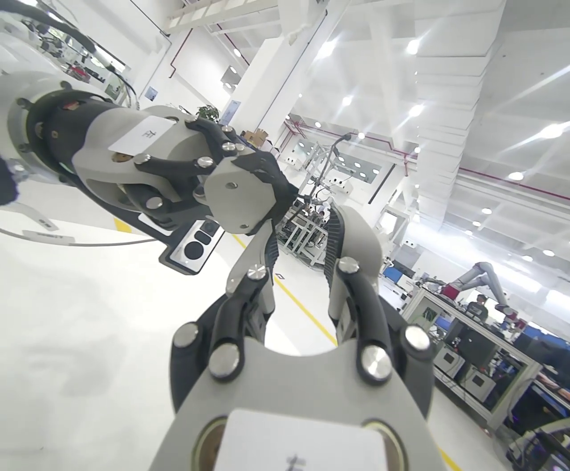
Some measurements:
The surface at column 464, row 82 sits 3.66 m from the camera.
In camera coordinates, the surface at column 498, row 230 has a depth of 5.59 m.
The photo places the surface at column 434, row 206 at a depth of 6.27 m.
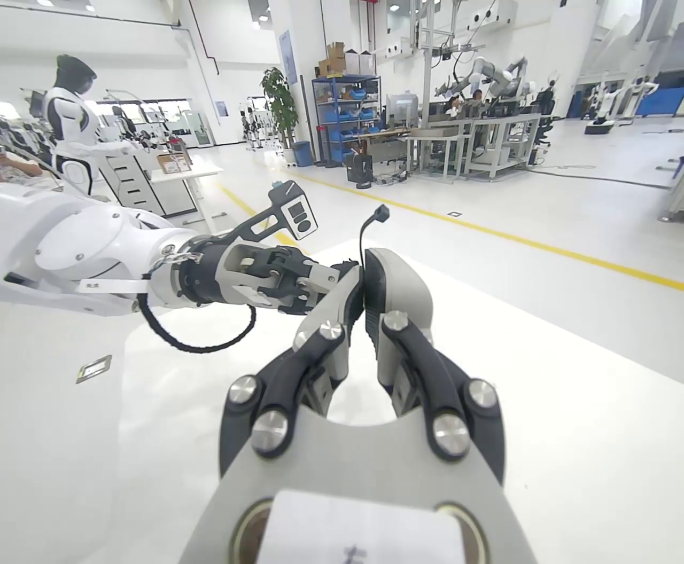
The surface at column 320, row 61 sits 3.96 m from the camera.
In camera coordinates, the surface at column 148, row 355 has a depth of 0.40 m.
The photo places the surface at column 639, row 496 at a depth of 0.23 m.
